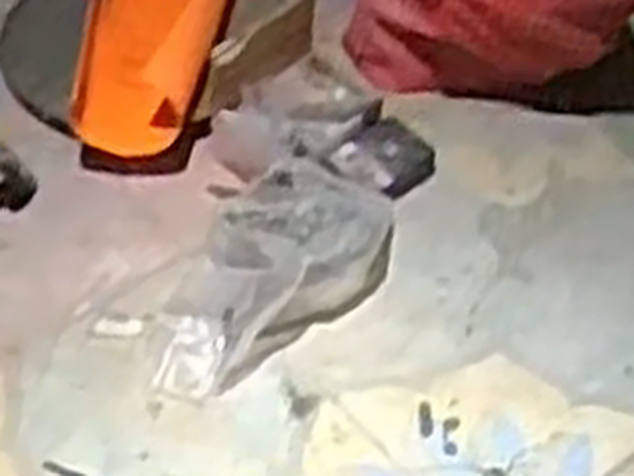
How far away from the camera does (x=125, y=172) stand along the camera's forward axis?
1.415 m

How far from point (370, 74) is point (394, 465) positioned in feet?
1.330

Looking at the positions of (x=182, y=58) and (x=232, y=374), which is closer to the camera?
(x=232, y=374)

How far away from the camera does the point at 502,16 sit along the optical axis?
136.7 centimetres

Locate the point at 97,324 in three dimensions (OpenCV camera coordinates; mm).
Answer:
(-188, 75, 1329)

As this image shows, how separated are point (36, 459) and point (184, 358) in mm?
150

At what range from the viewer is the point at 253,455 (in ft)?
4.080

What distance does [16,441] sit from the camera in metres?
1.247

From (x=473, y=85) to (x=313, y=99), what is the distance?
0.593 feet

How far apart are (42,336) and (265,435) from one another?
21.3 centimetres

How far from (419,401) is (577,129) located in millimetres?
348

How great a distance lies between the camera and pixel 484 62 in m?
1.467

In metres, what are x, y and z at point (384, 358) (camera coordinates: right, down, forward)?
(0.057, 0.102, 1.311)

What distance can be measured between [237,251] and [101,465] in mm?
207

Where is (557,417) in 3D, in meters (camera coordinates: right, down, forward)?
(0.198, 0.148, 1.283)

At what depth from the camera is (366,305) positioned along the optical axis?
1324mm

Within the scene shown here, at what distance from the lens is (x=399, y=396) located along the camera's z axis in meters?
1.291

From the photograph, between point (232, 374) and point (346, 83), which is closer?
point (232, 374)

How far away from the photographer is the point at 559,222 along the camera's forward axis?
1419 millimetres

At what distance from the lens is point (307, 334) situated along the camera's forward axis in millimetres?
1309
